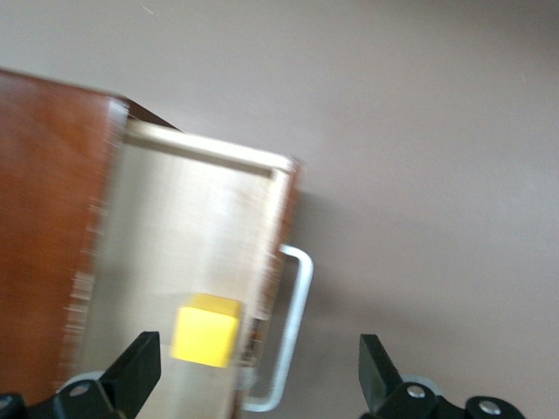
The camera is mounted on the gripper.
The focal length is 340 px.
> Checking: how far is the whole yellow block at <207, 329> from my camera right now? Measure in centimeters. Round it. Tell me briefly.
That's 30 centimeters.
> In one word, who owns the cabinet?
Unknown
> How much jaw opening does the whole yellow block at <207, 329> require? Measure in centimeters. Round it. Tell me briefly.
Somewhere near 6 centimeters.
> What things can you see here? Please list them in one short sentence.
I can see an open drawer with a handle, a brown wooden cabinet, a yellow block, two black gripper fingers and a grey surface.
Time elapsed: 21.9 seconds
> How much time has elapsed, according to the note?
21.9 seconds
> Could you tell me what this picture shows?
A robot's gripper is reaching toward an open wooden drawer that has a yellow block inside it, against a plain grey surface.
